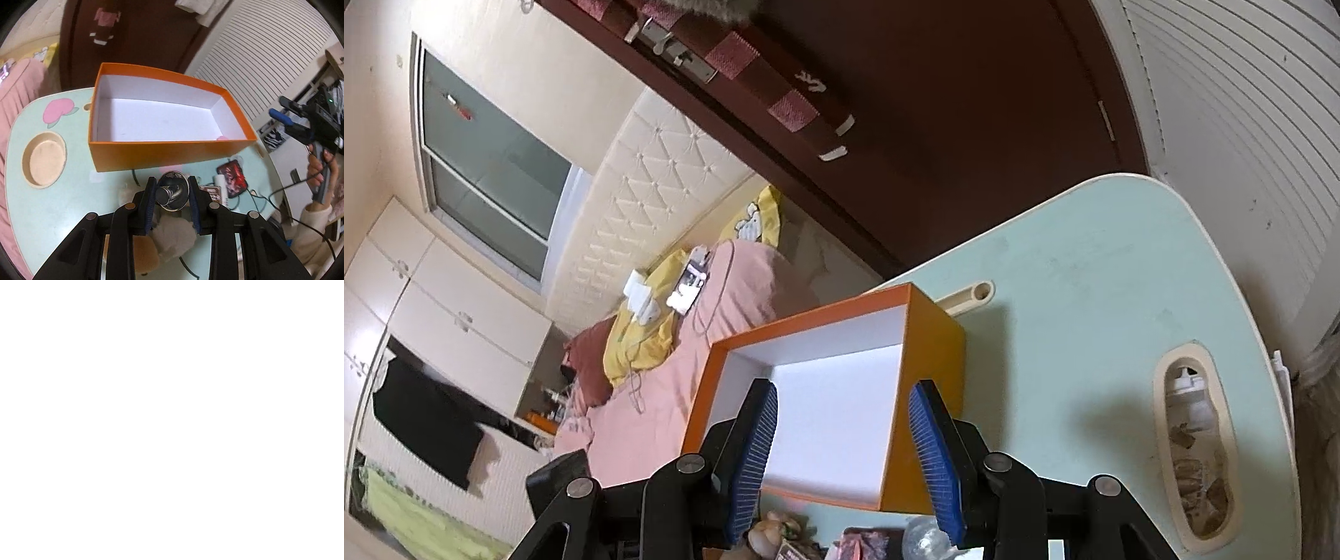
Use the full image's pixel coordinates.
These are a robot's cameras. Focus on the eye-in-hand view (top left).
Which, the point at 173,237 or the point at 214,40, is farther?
the point at 214,40

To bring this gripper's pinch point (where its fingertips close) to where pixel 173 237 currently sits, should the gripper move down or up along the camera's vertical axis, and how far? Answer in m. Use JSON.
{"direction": "down", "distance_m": 0.074}

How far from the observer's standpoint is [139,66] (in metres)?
0.17

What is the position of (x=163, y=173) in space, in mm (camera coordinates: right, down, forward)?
(-11, 35, 173)

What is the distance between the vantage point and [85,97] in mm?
178

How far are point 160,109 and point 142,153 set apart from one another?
5.05 inches

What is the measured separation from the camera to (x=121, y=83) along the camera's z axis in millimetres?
180

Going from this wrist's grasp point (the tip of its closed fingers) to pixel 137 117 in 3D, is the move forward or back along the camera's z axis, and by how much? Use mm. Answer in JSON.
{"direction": "forward", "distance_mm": 68}

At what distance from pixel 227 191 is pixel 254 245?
143 millimetres

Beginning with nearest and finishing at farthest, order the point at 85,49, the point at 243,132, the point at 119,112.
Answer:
the point at 119,112
the point at 243,132
the point at 85,49

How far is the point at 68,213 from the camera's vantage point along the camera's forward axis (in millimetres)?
97

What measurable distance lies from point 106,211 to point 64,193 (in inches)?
2.15

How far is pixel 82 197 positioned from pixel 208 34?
0.93 m

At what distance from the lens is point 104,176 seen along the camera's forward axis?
139mm

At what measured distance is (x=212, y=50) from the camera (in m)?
0.63

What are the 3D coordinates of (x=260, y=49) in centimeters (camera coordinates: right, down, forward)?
(41.6, -45.2, 39.2)

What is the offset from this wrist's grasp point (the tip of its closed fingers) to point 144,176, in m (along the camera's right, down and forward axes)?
(-0.034, 0.003, 0.030)

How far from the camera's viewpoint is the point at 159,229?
131 mm

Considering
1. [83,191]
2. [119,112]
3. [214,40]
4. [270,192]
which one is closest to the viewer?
[83,191]

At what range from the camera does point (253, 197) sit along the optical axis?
8.63 inches

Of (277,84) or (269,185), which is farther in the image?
(277,84)

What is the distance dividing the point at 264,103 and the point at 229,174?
0.48 metres

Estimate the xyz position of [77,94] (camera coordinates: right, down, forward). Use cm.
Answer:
(-16.3, -8.9, 17.3)

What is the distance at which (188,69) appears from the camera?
794 mm

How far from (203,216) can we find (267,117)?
57.3cm

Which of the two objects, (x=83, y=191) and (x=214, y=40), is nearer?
(x=83, y=191)

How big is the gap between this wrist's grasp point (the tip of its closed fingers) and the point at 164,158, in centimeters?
3.0
